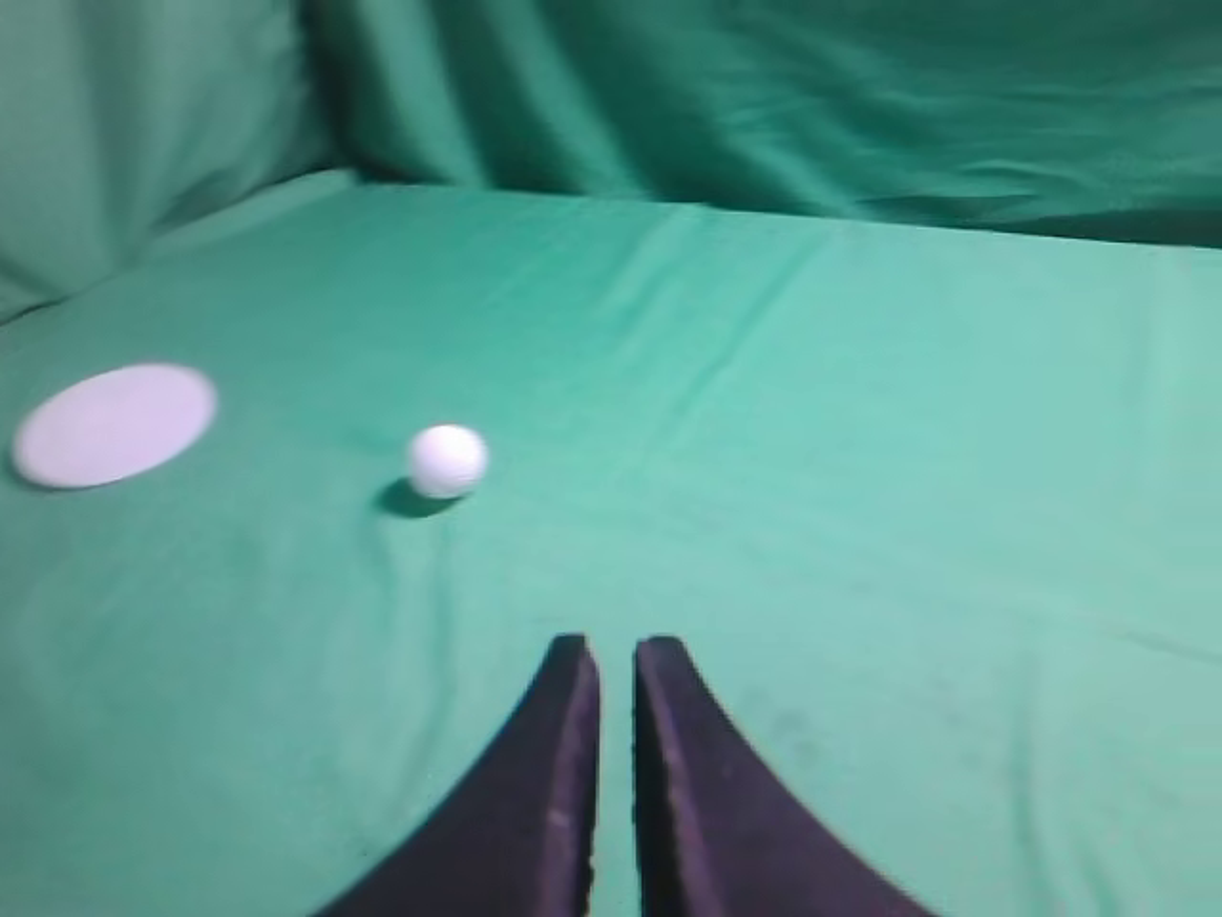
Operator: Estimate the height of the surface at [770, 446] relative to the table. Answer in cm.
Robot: It's 0.0 centimeters up.
